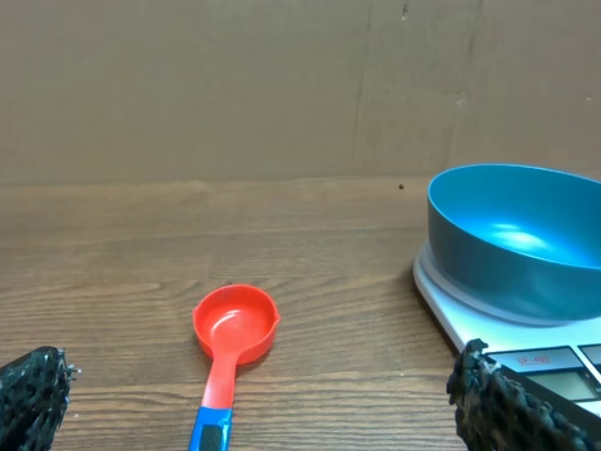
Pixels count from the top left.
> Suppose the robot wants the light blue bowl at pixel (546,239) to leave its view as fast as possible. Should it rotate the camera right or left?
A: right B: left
B
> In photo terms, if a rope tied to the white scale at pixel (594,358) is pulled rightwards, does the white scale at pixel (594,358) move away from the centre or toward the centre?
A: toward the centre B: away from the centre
B
